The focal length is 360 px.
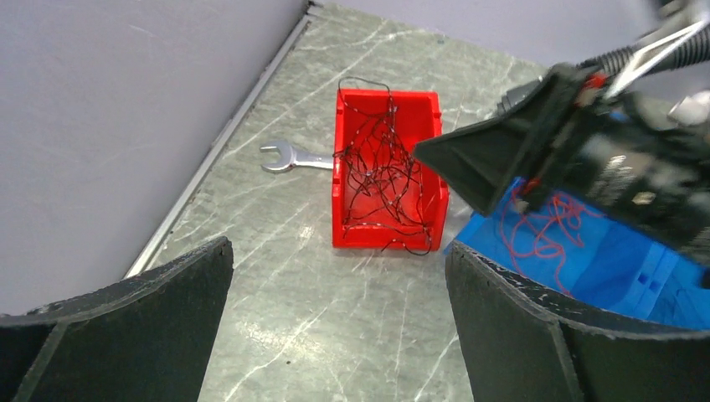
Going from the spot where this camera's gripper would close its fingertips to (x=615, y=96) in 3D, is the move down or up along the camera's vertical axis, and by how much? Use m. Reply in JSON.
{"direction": "up", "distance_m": 0.075}

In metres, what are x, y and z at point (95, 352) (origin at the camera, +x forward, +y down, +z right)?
(0.069, 0.029, -0.050)

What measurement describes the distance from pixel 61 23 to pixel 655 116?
0.406 metres

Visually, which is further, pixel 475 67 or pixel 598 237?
pixel 475 67

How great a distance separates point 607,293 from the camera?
0.340 m

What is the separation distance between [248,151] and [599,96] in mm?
400

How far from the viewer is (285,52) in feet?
1.960

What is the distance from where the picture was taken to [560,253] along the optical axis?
439 millimetres

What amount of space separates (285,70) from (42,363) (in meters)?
0.554

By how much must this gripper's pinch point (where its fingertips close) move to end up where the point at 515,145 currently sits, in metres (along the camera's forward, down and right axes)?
(0.075, -0.054, 0.106)

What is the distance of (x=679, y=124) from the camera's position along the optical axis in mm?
198

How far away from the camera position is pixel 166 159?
0.437 metres

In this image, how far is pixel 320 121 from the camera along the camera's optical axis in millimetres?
516

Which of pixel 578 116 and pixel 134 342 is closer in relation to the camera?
pixel 134 342

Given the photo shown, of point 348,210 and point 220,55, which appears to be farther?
point 220,55

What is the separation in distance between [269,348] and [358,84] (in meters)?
0.392

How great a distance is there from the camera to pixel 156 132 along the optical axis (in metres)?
0.408

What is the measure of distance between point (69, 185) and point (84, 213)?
1.46 inches

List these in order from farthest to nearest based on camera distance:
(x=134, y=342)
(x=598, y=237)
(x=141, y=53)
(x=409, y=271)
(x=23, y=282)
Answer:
(x=598, y=237)
(x=409, y=271)
(x=141, y=53)
(x=23, y=282)
(x=134, y=342)

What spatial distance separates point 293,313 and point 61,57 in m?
0.305

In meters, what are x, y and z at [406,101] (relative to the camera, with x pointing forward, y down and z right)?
(0.430, -0.121, 0.062)

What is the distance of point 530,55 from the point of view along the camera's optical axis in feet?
1.985

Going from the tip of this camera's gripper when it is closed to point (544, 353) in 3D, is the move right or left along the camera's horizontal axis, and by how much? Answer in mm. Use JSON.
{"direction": "right", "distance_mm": 44}

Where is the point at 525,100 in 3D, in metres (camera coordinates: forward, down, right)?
(0.206, -0.059, 0.098)

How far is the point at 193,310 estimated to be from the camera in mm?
111

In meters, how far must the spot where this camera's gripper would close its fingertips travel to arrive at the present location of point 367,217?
0.295

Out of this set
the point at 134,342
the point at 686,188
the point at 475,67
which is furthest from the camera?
the point at 475,67
